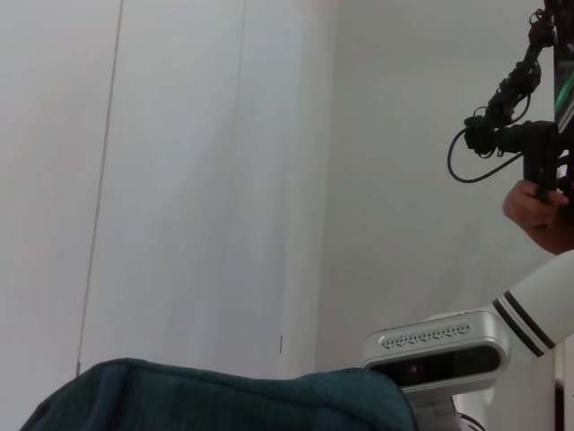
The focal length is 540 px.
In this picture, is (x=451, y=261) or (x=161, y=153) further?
(x=451, y=261)

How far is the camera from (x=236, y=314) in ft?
3.469

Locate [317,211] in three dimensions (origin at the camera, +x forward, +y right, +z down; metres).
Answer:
(1.628, 0.111, -0.019)

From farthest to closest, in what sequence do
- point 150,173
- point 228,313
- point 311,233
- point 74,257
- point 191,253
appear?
point 311,233 → point 228,313 → point 191,253 → point 150,173 → point 74,257

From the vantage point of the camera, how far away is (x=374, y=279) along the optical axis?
1.639 meters

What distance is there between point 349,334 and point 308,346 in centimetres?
13.7

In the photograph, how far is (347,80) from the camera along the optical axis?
174.9 cm

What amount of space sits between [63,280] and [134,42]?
0.322m

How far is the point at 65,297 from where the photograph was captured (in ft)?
1.983

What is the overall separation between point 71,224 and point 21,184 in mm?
83

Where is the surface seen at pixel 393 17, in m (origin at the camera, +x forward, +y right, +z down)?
(1.731, 0.353, -0.630)

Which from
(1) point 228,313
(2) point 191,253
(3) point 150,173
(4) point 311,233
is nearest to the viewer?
(3) point 150,173

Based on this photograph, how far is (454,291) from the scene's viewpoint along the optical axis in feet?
5.141

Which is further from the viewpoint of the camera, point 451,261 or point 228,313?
point 451,261

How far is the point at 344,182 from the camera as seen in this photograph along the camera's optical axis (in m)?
1.707

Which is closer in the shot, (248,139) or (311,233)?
(248,139)

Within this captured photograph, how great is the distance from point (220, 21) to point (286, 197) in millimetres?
493

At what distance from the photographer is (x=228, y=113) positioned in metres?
0.998

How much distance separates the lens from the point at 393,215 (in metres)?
1.646

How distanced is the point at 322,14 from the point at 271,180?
65.8 cm

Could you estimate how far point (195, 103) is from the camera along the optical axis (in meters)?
0.880

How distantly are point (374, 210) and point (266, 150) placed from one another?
583mm

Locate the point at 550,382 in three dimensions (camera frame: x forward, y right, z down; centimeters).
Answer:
(147.9, 72.2, 44.0)
